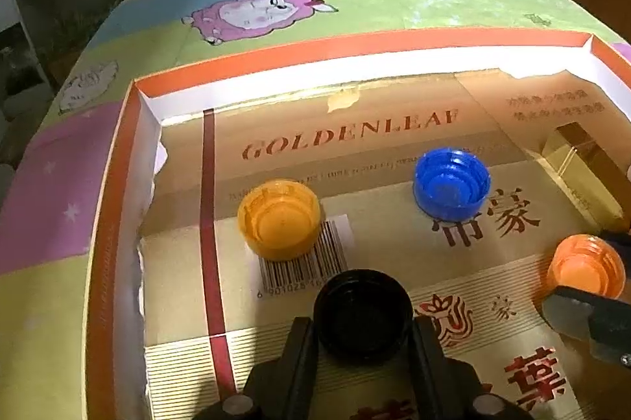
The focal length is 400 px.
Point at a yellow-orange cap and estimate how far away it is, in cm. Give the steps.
Pixel: (280, 218)
Endpoints: (242, 234), (320, 205)
Span in the image = sqrt((320 - 242)^2 + (234 - 205)^2) = 83 px
Physical span: about 3.0 cm
Depth = focal length * physical span / span in the image = 400 * 3.0 / 83 = 14.5 cm
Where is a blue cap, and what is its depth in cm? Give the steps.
Pixel: (452, 182)
Endpoints: (413, 180), (489, 192)
Span in the image = sqrt((489 - 413)^2 + (192 - 180)^2) = 77 px
Physical span: about 3.0 cm
Depth = focal length * physical span / span in the image = 400 * 3.0 / 77 = 15.6 cm
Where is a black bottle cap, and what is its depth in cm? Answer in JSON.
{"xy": [364, 312], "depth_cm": 12.1}
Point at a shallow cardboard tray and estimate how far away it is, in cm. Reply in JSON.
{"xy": [369, 78], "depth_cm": 21.7}
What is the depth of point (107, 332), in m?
0.108
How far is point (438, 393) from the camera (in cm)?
8.3
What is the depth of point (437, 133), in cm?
19.3
